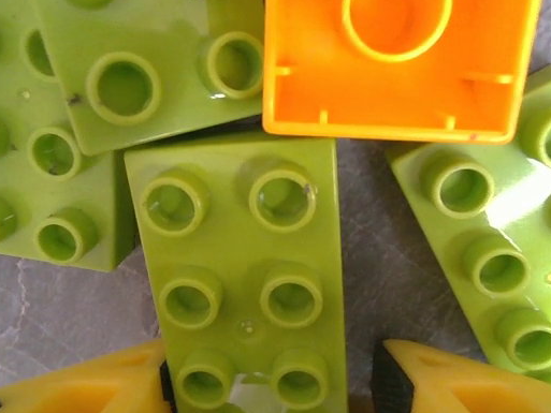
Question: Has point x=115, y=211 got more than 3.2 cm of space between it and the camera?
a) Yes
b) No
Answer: a

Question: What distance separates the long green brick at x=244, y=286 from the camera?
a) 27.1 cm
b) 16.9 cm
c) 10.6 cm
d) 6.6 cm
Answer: d

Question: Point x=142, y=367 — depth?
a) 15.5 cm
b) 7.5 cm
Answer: b

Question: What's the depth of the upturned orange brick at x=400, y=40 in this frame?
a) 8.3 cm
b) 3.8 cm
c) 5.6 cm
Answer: c

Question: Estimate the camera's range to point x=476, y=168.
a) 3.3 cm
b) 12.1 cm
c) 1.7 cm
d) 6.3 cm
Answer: d

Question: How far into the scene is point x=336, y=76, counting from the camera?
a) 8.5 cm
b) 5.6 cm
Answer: b

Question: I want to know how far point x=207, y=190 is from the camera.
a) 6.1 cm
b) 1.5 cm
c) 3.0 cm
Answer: a

